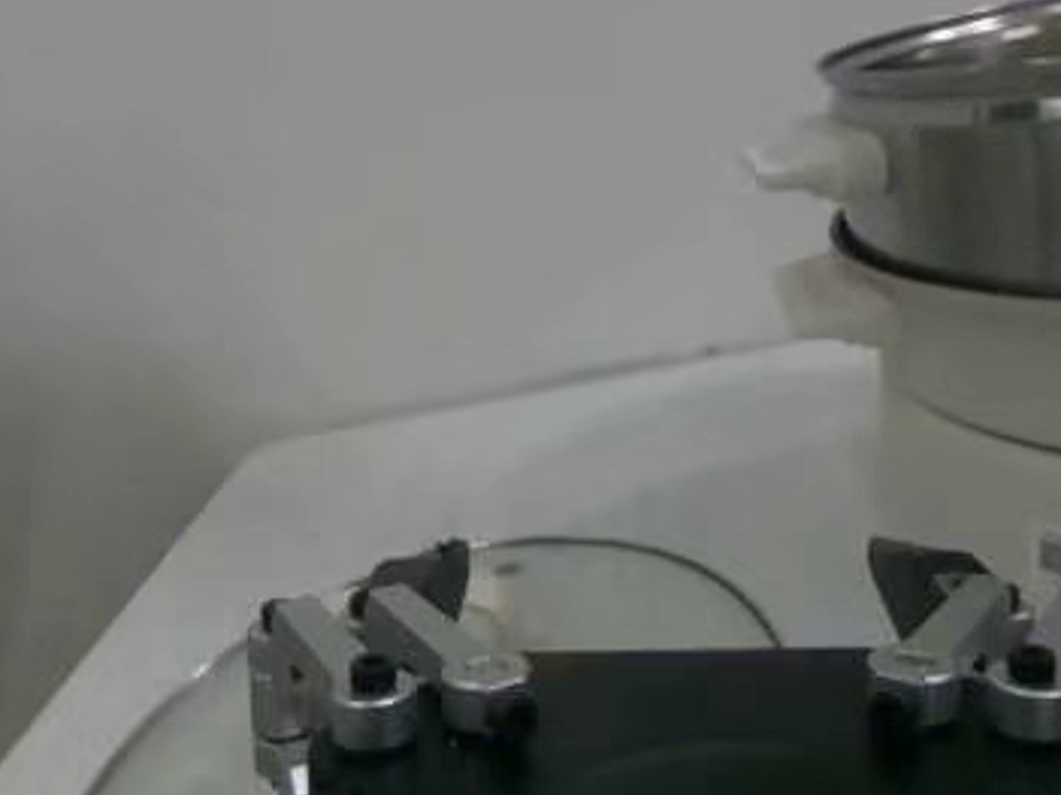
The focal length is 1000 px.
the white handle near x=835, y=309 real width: 3.3 centimetres.
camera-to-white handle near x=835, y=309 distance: 39.8 centimetres.
